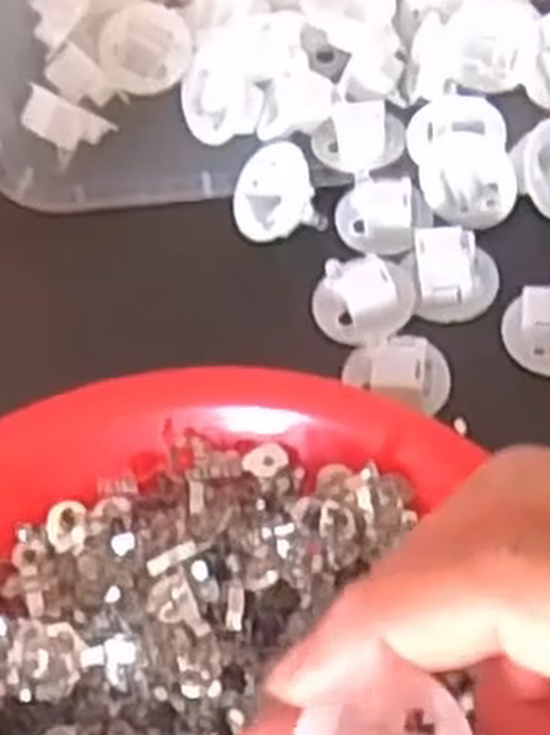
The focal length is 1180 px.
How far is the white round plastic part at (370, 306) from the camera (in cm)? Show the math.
Endpoints: (311, 299), (416, 299)
Real size ~ 3.3 cm
Apparent size = 416 - 311 = 105 px
Distance = focal length * real size / apparent size = 1180 * 3.3 / 105 = 37.1 cm
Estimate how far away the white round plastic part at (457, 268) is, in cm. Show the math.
Endpoints: (451, 226), (451, 323)
Real size ~ 3.1 cm
Apparent size = 323 - 226 = 97 px
Distance = focal length * real size / apparent size = 1180 * 3.1 / 97 = 37.7 cm
